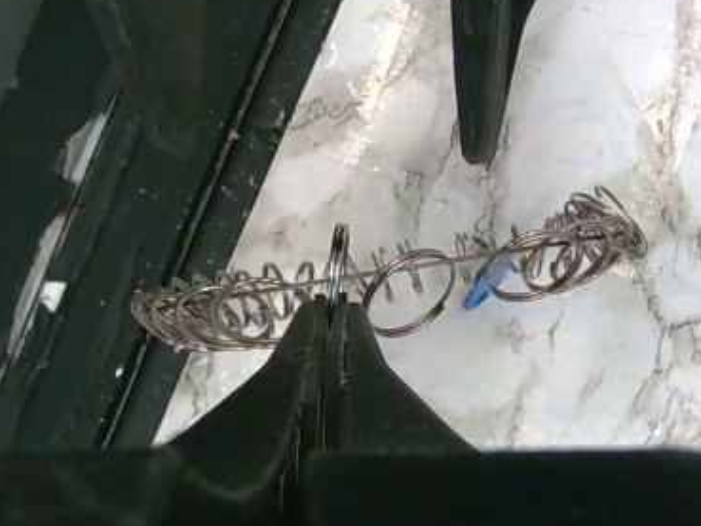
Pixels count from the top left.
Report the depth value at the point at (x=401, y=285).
about 359 millimeters

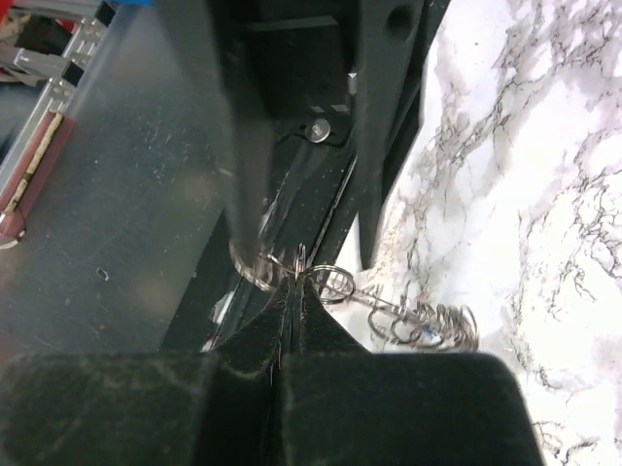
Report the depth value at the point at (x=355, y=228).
about 394 millimeters

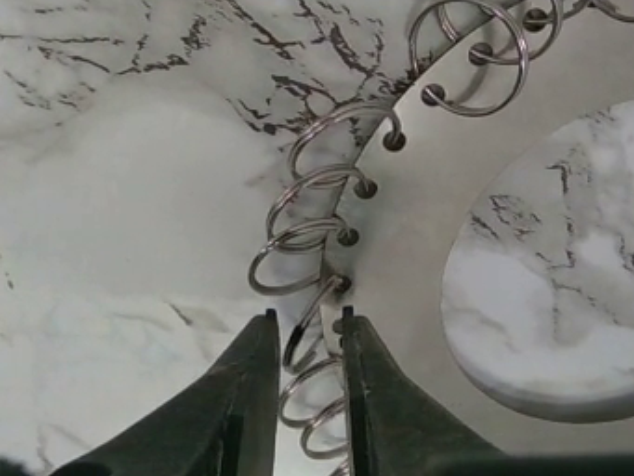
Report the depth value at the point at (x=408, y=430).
about 87 millimeters

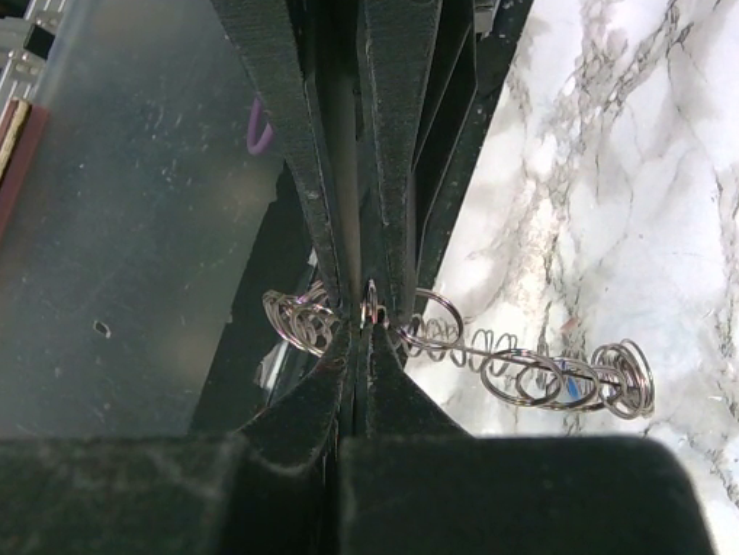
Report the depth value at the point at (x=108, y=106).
about 576 millimeters

